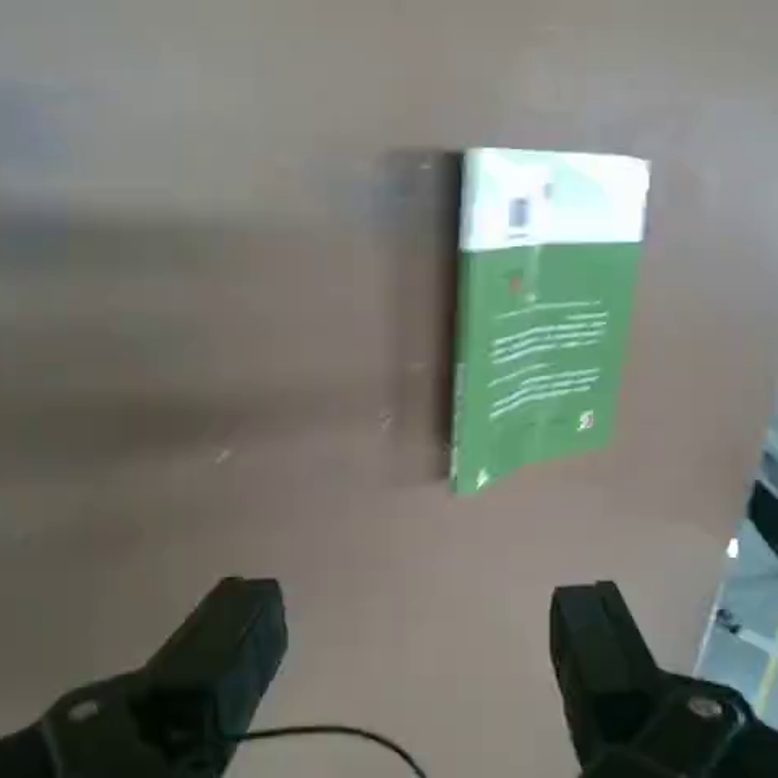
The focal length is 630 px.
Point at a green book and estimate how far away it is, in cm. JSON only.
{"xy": [551, 219], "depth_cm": 44.0}
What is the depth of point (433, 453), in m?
0.483
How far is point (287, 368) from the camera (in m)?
0.399
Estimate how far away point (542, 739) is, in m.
0.696
